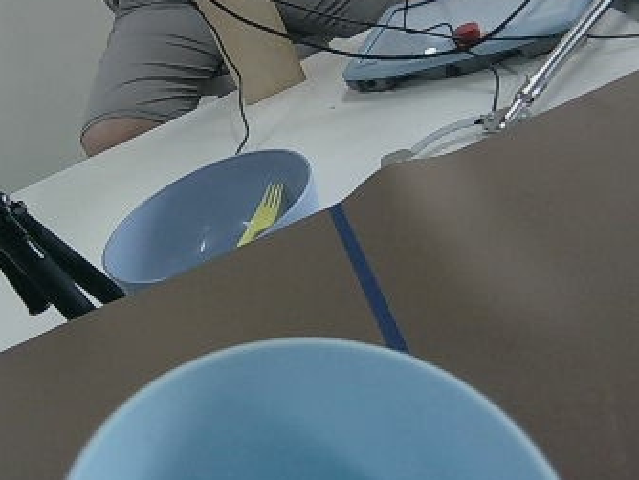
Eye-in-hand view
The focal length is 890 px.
Give the depth of the point at (613, 90) relative to the camera.
Answer: About 64.2 cm from the camera.
Give the depth of the point at (52, 257) relative to the camera.
Answer: About 71.6 cm from the camera.
Give the depth of the point at (25, 450) relative to the camera.
Answer: About 55.2 cm from the camera.
Give the depth of the point at (615, 125) relative to the camera.
Answer: About 60.2 cm from the camera.
Give the depth of the point at (14, 354) relative to the camera.
Answer: About 66.1 cm from the camera.
Give the depth of the point at (81, 381) relative to the camera.
Answer: About 59.3 cm from the camera.
